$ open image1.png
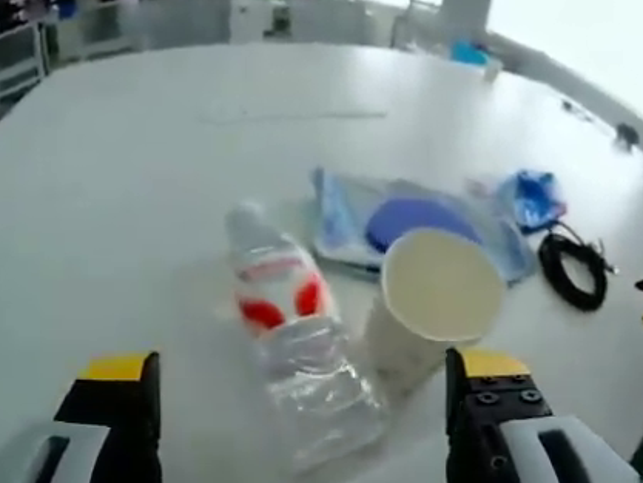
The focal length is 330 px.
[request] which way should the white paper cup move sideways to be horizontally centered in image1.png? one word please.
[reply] Left.
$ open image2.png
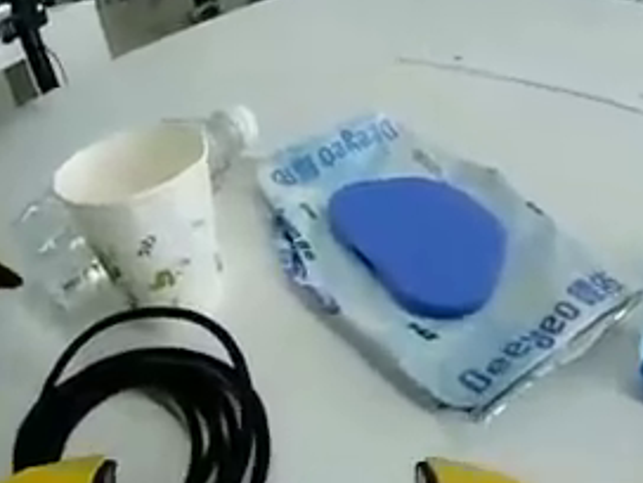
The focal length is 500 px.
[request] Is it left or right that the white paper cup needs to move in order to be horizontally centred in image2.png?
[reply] Right.
